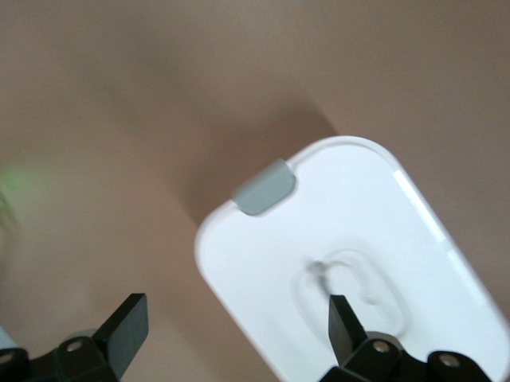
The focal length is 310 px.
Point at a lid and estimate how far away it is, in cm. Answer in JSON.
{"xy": [374, 215], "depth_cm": 29.9}
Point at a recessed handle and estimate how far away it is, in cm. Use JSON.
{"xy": [351, 288], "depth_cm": 31.9}
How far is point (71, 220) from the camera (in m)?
0.531
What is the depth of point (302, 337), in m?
0.341
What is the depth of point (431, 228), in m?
0.296
